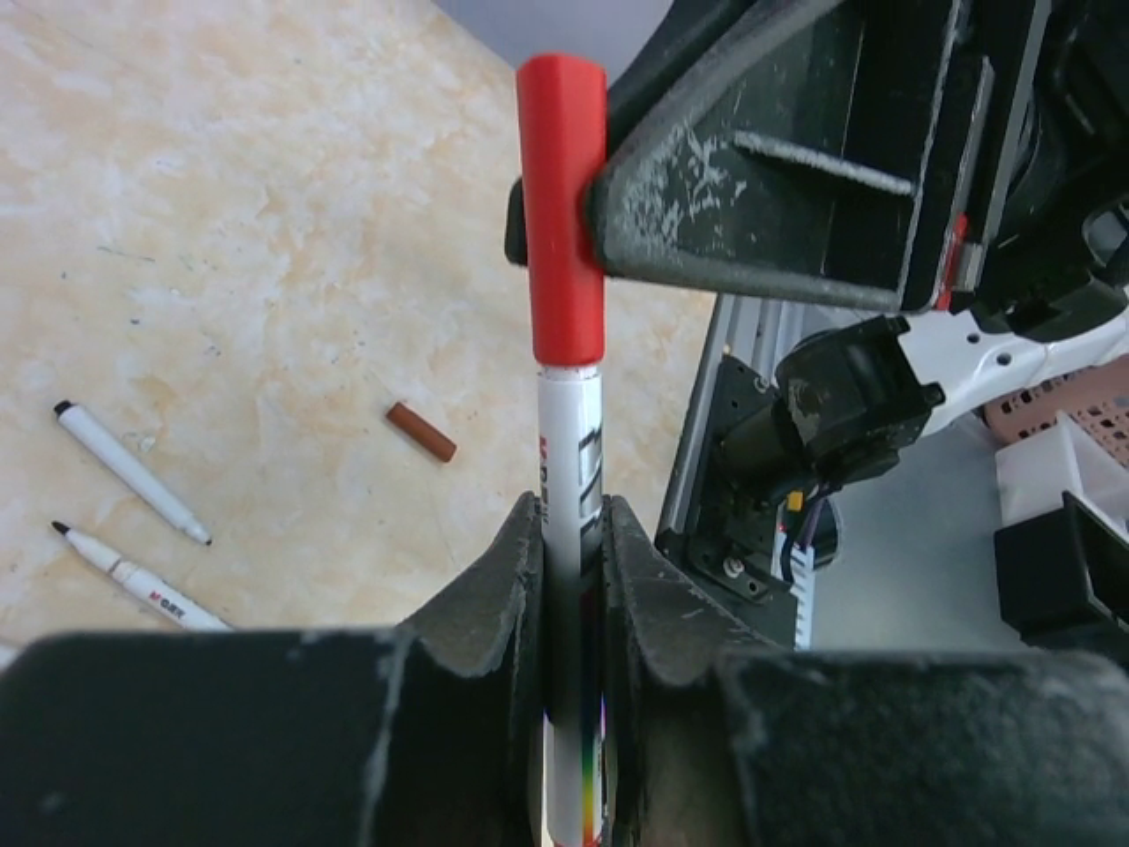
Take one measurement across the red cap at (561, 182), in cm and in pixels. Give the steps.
Actual size ≈ 4.1 cm
Edges: (561, 53), (561, 366)
Apparent size = 366 - 53 = 313 px
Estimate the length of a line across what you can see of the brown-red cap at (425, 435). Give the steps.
Actual size ≈ 4.2 cm
Edges: (392, 408), (453, 457)
Apparent size = sqrt((453 - 392)^2 + (457 - 408)^2) = 78 px
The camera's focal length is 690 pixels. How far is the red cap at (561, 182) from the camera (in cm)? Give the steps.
Distance = focal length * actual size / apparent size = 690 * 4.1 / 313 = 9.0 cm
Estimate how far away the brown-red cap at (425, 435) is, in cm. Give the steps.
Distance = focal length * actual size / apparent size = 690 * 4.2 / 78 = 37.2 cm
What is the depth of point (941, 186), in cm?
13.3
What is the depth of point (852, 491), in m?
0.583
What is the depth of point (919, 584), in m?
0.573
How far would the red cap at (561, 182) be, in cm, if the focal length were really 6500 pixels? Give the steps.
Distance = focal length * actual size / apparent size = 6500 * 4.1 / 313 = 85.1 cm
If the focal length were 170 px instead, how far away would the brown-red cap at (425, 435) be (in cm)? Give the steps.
Distance = focal length * actual size / apparent size = 170 * 4.2 / 78 = 9.2 cm
